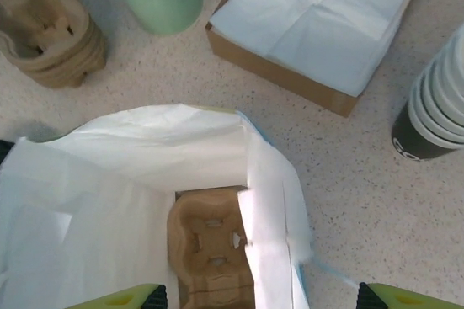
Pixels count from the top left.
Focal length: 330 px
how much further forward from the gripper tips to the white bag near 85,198 11.8 cm
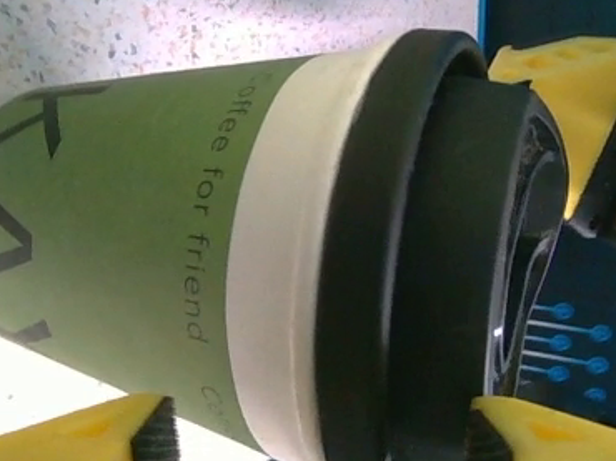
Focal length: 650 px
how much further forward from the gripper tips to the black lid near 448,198 1.4 cm
